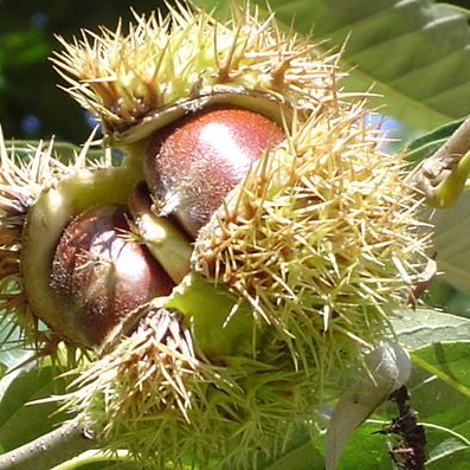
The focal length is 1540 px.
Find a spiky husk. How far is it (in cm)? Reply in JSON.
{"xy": [188, 62], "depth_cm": 32.5}
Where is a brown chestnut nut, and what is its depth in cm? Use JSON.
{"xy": [104, 271], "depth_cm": 30.9}
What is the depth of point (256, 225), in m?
0.293
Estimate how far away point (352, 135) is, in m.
0.303
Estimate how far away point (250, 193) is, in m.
0.295
